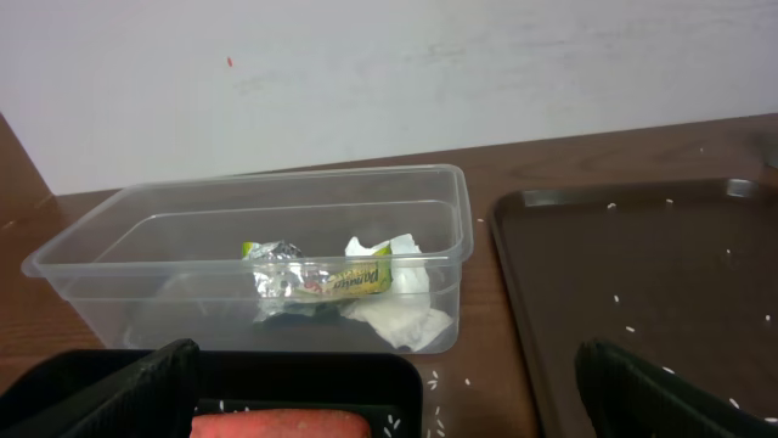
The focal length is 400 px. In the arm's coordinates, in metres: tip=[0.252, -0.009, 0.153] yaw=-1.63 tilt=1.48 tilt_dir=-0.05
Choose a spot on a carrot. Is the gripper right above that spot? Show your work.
Carrot: at (325, 420)
Going straight down, the gripper lands: below the picture
Gap right in the picture: about -0.051 m
Gap up in the picture: about 0.070 m
Picture right, in the arm's axes = (cos(yaw), sin(yaw)) = (cos(-1.63), sin(-1.63)) = (-0.059, -0.998)
Picture up, in the arm's axes = (-sin(yaw), cos(yaw)) = (0.998, -0.059)
Move = gap right * picture right + gap up * picture up = -0.051 * (-0.059, -0.998) + 0.070 * (0.998, -0.059) = (0.073, 0.047) m
Goal = tip + move = (0.252, -0.009) + (0.073, 0.047) = (0.325, 0.038) m
Distance to move = sqrt(0.073^2 + 0.047^2) = 0.087 m
Lined up (within 0.02 m)? 0.087 >= 0.02, so no
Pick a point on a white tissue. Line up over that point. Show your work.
White tissue: at (398, 314)
Going straight down, the gripper lands: below the picture
Gap right in the picture: about -0.006 m
Gap up in the picture: about 0.134 m
Picture right, in the arm's axes = (cos(yaw), sin(yaw)) = (cos(-1.63), sin(-1.63)) = (-0.059, -0.998)
Picture up, in the arm's axes = (-sin(yaw), cos(yaw)) = (0.998, -0.059)
Move = gap right * picture right + gap up * picture up = -0.006 * (-0.059, -0.998) + 0.134 * (0.998, -0.059) = (0.134, -0.002) m
Goal = tip + move = (0.252, -0.009) + (0.134, -0.002) = (0.386, -0.011) m
Distance to move = sqrt(0.134^2 + (-0.002)^2) = 0.134 m
Lined up before moving (within 0.02 m)? 0.134 >= 0.02, so no
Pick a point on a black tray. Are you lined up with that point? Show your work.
Black tray: at (674, 251)
Going straight down, the gripper lands: below the picture
Gap right in the picture: about 0.245 m
Gap up in the picture: about 0.226 m
Picture right, in the arm's axes = (cos(yaw), sin(yaw)) = (cos(-1.63), sin(-1.63)) = (-0.059, -0.998)
Picture up, in the arm's axes = (-sin(yaw), cos(yaw)) = (0.998, -0.059)
Move = gap right * picture right + gap up * picture up = 0.245 * (-0.059, -0.998) + 0.226 * (0.998, -0.059) = (0.211, -0.258) m
Goal = tip + move = (0.252, -0.009) + (0.211, -0.258) = (0.463, -0.267) m
Distance to move = sqrt(0.211^2 + (-0.258)^2) = 0.333 m
Lined up (within 0.02 m)? 0.333 >= 0.02, so no
